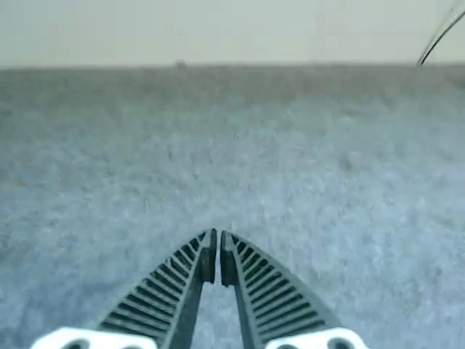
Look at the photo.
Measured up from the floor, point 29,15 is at 6.8 cm.
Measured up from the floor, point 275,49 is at 2.0 cm.
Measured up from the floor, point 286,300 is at 15.9 cm.
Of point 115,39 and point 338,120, point 338,120 is lower.
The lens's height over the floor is 24.7 cm.
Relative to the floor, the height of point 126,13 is 6.9 cm.
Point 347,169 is 0.0 cm above the floor.
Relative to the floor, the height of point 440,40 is 3.4 cm.
